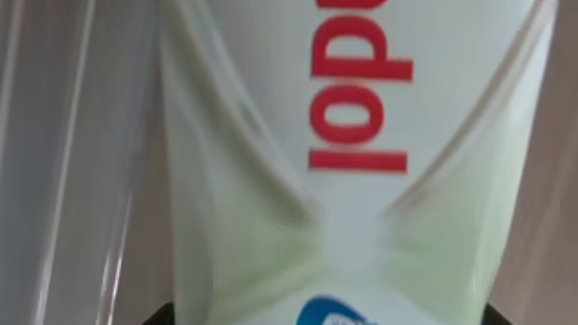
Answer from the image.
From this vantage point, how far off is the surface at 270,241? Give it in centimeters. Around 7.5 cm.
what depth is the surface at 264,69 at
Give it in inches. About 2.8 in.
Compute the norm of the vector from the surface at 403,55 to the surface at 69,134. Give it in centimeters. 17.5 cm
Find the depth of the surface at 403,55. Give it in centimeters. It's 6.8 cm away.
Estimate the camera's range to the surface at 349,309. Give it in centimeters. Maybe 7.4 cm.
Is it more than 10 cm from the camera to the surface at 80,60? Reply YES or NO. YES
